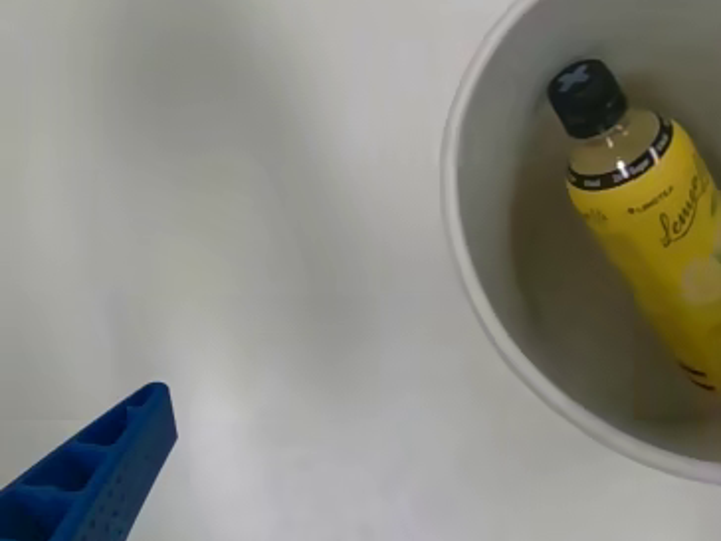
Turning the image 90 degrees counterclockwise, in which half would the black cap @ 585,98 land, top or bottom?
top
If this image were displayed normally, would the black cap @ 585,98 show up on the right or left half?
right
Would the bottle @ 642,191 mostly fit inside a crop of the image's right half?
yes
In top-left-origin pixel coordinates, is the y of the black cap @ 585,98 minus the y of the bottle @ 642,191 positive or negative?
negative
